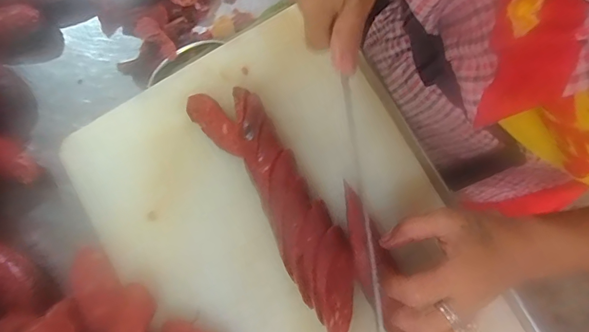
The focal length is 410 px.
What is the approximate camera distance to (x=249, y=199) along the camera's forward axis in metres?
0.387

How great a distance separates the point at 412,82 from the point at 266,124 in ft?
0.430

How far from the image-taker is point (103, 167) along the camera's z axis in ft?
1.339

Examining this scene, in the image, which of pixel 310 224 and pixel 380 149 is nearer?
pixel 310 224

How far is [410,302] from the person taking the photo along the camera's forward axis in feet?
0.943

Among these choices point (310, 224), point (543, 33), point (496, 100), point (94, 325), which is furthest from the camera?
point (94, 325)

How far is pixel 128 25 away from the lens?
43.3cm

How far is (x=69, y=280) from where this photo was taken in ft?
1.340

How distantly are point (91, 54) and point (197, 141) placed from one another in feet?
0.539

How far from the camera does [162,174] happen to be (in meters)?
0.398

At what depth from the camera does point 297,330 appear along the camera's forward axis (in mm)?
372

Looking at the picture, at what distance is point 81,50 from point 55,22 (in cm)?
3.9

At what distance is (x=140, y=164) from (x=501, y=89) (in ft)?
1.048

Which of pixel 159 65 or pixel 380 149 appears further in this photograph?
pixel 159 65

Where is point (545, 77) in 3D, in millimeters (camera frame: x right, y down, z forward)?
(127, -44, 201)

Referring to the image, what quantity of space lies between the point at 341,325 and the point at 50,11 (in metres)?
0.431

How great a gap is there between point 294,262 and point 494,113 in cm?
19.1

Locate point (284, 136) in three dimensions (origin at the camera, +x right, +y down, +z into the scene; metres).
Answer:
(-0.009, -0.028, 0.402)

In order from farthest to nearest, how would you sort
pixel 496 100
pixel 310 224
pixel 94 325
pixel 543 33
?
pixel 94 325
pixel 310 224
pixel 496 100
pixel 543 33

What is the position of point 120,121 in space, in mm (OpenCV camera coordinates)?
(-169, -43, 414)

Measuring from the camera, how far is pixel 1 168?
43.2 centimetres

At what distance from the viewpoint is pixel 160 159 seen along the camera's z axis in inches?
15.78

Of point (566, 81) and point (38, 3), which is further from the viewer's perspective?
point (38, 3)
